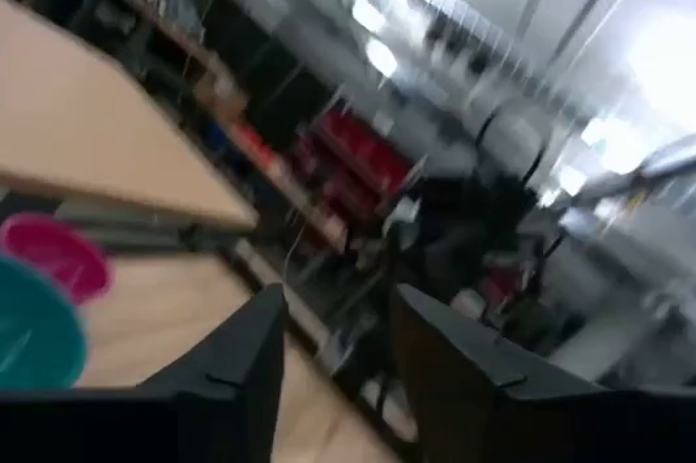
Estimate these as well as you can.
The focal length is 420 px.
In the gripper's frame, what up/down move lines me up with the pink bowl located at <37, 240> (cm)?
down by 10.6 cm
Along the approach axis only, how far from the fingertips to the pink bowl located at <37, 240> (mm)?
319 mm
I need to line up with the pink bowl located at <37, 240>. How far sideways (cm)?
left by 29.8 cm
